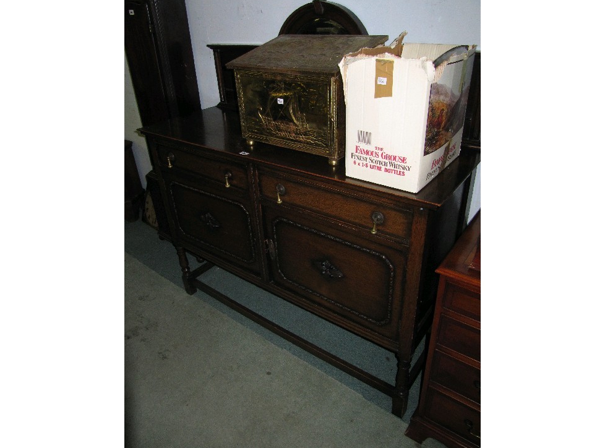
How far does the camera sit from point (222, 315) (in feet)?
8.16

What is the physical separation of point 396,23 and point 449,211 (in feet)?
2.80

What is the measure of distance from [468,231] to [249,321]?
4.97ft

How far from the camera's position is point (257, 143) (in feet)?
5.70

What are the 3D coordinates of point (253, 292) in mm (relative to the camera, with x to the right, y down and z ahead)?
(-318, 482, 2661)

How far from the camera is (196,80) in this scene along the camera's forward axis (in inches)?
99.3

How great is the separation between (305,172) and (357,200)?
231 mm

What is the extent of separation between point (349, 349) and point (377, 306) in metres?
0.70

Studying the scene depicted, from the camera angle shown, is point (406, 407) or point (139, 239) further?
point (139, 239)

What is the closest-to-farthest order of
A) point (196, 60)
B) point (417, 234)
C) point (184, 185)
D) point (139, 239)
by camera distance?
point (417, 234), point (184, 185), point (196, 60), point (139, 239)

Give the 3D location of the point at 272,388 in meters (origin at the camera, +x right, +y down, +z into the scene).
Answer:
(-0.14, 0.86, 1.99)

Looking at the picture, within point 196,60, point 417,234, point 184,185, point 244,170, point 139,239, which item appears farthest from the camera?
point 139,239

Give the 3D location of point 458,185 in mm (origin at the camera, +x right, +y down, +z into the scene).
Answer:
(553, -132, 1298)

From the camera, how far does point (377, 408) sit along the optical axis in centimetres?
188

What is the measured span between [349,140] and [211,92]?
4.96 feet

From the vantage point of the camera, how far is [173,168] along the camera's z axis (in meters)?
2.04

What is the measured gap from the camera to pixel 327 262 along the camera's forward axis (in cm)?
166

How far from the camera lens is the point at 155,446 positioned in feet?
5.77

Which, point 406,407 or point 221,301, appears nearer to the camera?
point 406,407

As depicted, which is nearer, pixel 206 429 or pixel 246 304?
pixel 206 429

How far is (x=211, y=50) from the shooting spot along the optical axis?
2335 millimetres

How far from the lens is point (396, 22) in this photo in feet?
5.34

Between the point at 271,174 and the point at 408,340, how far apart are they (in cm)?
90
